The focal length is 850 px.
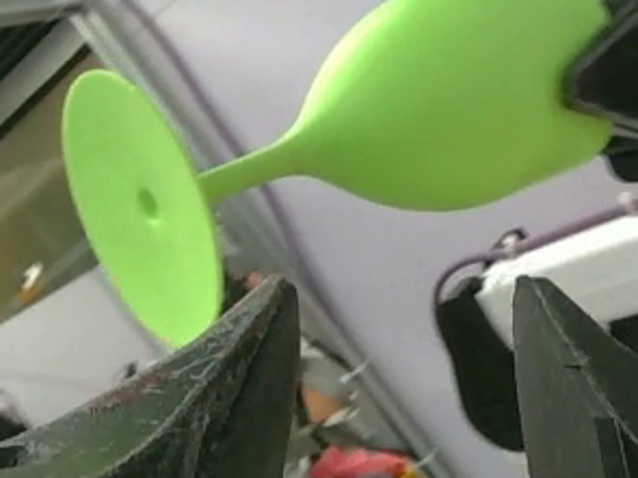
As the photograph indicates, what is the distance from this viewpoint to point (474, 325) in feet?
1.769

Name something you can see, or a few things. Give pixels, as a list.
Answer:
- glass [433,111]

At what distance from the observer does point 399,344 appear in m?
1.037

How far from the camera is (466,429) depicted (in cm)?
103.8

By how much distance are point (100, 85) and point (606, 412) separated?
16.2 centimetres

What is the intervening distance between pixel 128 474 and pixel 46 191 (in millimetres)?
4523

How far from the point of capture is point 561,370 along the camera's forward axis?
0.099 metres

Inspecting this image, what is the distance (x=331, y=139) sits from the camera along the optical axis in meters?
0.256

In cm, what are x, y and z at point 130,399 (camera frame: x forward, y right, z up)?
(9.5, -2.0, -1.7)

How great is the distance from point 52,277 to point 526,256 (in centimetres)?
404.0

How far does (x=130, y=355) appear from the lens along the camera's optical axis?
4.167 m

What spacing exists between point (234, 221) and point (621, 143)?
672 mm

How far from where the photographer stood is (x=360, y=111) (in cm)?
25.5

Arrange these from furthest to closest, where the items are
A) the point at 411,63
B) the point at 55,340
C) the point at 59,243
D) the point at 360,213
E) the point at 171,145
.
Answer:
the point at 59,243, the point at 55,340, the point at 360,213, the point at 411,63, the point at 171,145

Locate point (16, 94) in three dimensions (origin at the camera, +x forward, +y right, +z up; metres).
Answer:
(4.267, -1.449, 0.709)

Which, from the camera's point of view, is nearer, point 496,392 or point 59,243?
point 496,392

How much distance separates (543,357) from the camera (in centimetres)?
11.3

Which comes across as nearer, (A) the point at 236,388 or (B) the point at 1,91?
(A) the point at 236,388
